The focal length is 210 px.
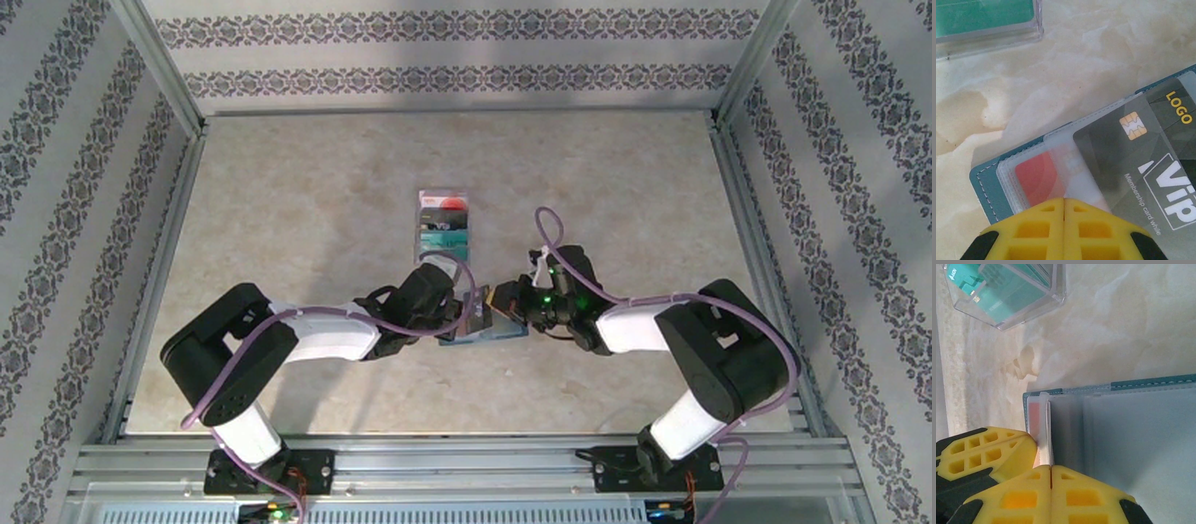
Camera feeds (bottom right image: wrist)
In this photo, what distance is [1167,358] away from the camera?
0.288ft

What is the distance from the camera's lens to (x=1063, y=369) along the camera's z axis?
0.14 m

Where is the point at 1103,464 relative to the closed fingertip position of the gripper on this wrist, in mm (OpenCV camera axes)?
(26, -1, 16)

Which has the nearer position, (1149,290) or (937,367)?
(1149,290)

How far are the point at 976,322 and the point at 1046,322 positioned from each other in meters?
0.17

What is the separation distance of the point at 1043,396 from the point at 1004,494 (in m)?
0.09

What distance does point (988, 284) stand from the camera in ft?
0.48

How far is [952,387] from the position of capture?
0.48m

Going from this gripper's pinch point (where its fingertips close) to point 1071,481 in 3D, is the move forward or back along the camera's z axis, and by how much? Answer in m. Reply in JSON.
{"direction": "back", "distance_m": 0.018}

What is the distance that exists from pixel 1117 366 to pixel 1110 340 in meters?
0.01

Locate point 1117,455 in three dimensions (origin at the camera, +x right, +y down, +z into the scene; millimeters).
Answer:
(24, 29, 102)

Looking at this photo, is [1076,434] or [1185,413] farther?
[1076,434]

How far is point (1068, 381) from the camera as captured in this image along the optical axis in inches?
5.42

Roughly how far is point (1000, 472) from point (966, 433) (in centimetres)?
5.3

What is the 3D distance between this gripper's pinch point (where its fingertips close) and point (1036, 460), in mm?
73

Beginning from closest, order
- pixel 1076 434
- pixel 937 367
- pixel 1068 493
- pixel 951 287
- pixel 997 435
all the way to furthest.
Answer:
1. pixel 1068 493
2. pixel 1076 434
3. pixel 997 435
4. pixel 951 287
5. pixel 937 367

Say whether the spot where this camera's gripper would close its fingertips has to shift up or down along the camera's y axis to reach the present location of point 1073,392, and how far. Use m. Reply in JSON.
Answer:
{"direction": "up", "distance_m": 0.037}

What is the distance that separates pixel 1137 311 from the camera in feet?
0.32

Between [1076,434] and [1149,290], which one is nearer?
[1149,290]

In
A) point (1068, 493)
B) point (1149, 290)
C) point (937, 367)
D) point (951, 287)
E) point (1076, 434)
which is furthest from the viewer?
point (937, 367)

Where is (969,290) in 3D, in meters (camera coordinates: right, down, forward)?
(-0.079, -0.086, 0.169)

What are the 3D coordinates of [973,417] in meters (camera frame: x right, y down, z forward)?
(-0.157, 0.040, 0.349)

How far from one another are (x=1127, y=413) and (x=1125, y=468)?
0.084 feet

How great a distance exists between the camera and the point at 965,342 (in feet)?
1.13

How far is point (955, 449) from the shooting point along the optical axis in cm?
14.5

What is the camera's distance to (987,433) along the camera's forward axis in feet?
0.50
